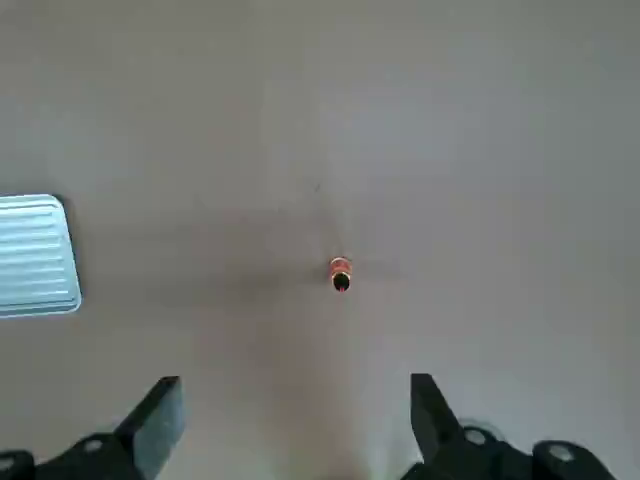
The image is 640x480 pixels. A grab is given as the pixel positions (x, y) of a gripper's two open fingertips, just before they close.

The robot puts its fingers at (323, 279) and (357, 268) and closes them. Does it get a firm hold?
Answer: Yes

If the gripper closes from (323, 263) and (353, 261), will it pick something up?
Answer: No

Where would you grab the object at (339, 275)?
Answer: [[326, 278], [356, 273]]

